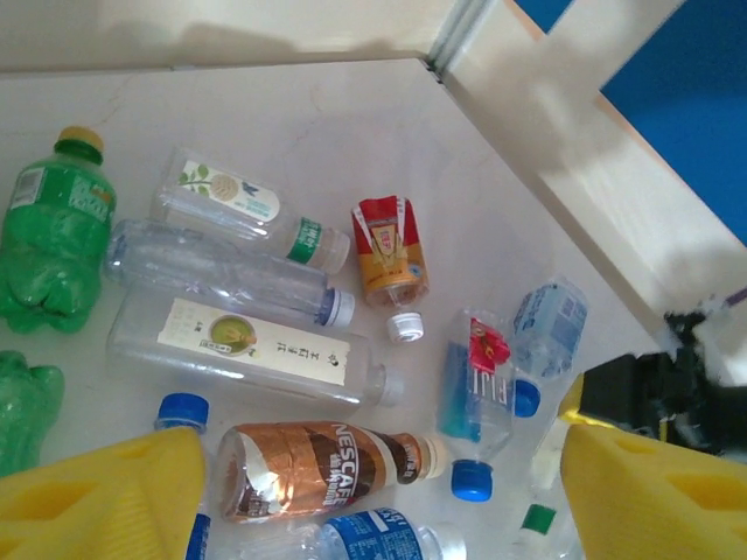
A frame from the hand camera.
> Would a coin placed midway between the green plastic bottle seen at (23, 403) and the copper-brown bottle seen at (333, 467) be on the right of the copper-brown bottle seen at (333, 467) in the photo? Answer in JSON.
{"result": "no"}
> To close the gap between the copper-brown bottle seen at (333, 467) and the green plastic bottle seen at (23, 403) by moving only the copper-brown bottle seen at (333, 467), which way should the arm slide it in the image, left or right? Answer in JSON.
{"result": "left"}
